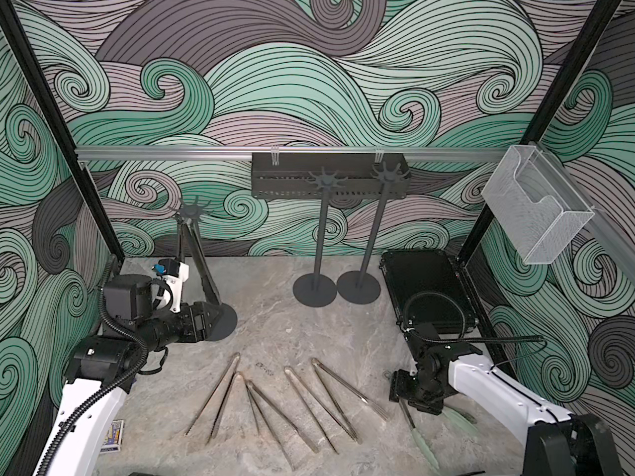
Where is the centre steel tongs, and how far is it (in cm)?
(266, 412), 89.6 cm
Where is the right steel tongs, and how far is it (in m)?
(291, 383), 0.942 m
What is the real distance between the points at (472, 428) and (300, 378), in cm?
41.8
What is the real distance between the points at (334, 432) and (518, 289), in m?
0.656
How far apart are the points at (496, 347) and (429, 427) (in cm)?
37.7
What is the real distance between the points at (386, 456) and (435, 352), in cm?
32.9
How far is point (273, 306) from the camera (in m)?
1.108
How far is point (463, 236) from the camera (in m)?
1.208
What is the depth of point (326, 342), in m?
1.029
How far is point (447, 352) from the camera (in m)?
0.636
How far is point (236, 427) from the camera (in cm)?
87.1
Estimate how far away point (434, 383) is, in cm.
69.7
